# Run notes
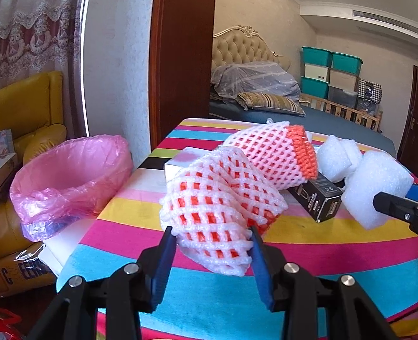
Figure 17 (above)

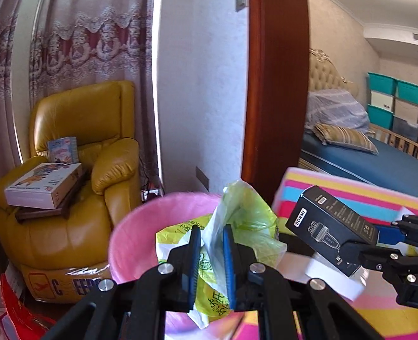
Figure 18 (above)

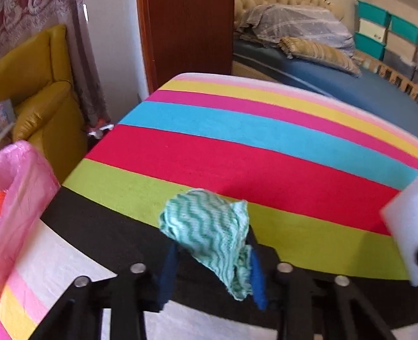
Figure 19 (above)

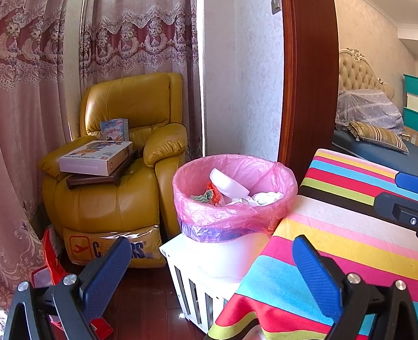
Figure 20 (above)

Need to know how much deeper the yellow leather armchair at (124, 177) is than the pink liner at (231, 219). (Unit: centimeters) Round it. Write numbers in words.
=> sixty-four centimetres
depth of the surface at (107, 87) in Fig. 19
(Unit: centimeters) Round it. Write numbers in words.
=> one hundred seventeen centimetres
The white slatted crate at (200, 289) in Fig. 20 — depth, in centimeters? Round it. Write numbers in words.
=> forty-two centimetres
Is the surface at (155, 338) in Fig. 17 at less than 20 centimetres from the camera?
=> yes
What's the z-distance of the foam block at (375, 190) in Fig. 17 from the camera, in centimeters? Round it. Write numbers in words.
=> thirteen centimetres
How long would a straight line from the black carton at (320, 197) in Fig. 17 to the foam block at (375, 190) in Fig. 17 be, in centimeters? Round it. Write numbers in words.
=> eight centimetres
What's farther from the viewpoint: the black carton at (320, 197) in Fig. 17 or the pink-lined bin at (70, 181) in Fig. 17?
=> the pink-lined bin
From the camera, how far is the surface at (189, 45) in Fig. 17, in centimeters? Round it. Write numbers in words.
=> sixty-eight centimetres
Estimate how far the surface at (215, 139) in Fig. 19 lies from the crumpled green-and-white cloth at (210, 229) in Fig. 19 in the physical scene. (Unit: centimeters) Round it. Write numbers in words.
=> twelve centimetres
